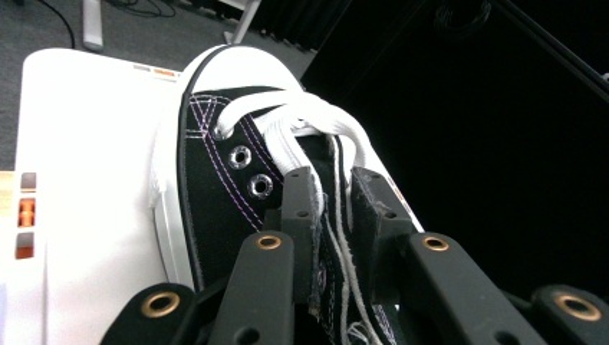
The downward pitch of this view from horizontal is 36 deg.
